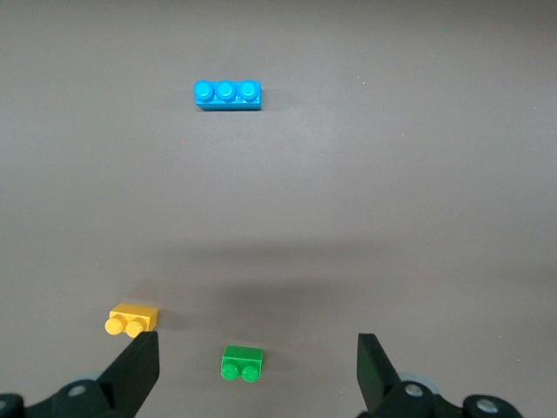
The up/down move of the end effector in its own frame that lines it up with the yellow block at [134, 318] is 13 cm down.
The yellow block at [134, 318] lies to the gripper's left.
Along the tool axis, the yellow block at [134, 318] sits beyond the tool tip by 35 cm.
